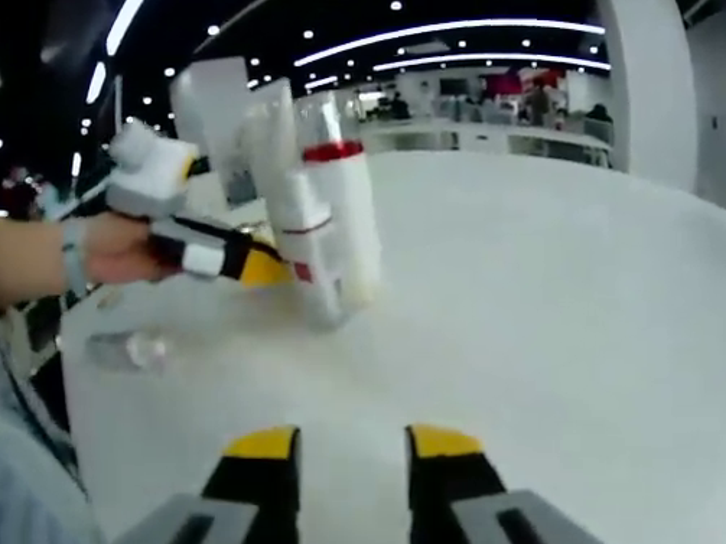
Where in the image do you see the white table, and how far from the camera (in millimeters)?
(569, 312), 202 millimeters

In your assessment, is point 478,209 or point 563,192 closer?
point 478,209

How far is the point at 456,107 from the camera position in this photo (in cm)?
393.9

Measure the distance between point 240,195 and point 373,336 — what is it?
14.237 ft

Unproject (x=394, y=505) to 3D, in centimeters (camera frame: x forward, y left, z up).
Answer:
(10.9, -1.6, -10.7)

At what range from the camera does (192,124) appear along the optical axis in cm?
346.7

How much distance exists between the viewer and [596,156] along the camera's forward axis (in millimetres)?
2055

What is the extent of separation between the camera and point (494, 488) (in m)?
0.06

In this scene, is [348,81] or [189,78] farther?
[348,81]

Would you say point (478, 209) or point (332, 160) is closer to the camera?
point (332, 160)

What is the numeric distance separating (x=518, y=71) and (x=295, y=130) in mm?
5466

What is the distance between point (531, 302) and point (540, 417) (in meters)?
0.11

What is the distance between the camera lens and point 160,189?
192 mm

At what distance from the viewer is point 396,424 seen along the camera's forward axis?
151 mm

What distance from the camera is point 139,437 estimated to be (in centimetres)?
14.8

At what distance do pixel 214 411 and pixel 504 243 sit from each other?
1.083ft

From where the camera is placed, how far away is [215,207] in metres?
2.09

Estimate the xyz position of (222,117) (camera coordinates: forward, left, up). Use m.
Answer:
(3.564, 1.946, 2.234)

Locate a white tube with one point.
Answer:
[269, 139]
